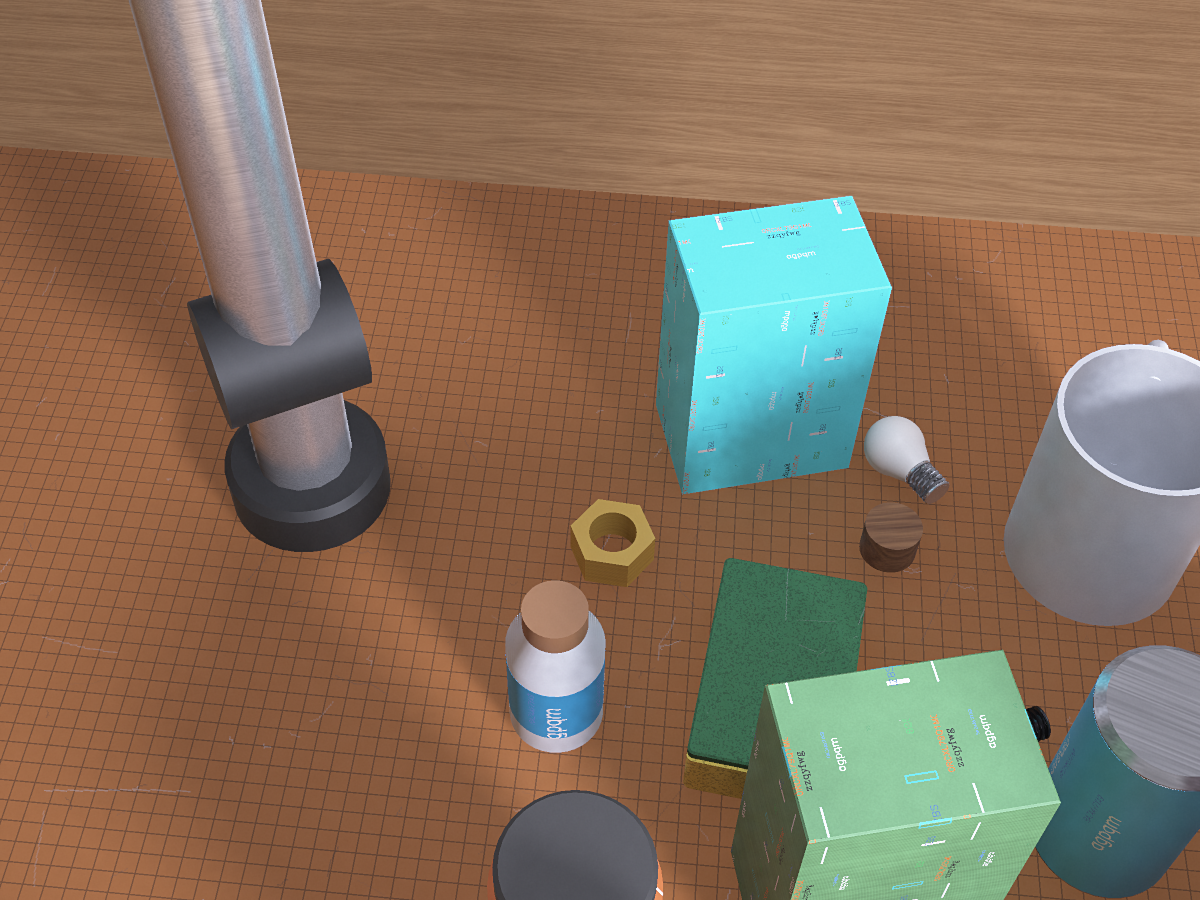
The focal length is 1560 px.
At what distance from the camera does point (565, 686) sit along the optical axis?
70.0 cm

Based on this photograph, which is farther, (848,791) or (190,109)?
(190,109)

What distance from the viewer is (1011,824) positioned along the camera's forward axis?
0.577 m

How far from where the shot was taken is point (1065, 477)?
740 millimetres

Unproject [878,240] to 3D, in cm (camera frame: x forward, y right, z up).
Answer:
(96.5, 17.2, 13.0)

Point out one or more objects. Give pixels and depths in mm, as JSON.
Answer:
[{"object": "mug", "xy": [1102, 518], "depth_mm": 735}, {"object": "bulb", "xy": [904, 456], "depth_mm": 831}]

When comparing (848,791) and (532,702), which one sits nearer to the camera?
(848,791)

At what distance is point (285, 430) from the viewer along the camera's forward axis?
760 millimetres

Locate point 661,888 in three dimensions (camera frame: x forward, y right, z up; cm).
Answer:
(58.2, 2.3, -16.4)

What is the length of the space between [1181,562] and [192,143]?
503 millimetres

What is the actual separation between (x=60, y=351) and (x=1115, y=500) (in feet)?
1.916

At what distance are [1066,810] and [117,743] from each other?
17.41 inches

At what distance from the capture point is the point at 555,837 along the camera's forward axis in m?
0.573

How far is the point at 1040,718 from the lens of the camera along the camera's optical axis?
29.23 inches

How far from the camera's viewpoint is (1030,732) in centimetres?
58.4

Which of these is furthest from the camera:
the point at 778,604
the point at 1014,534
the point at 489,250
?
the point at 489,250

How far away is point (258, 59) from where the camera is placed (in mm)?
619

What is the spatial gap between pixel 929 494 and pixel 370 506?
0.965 feet
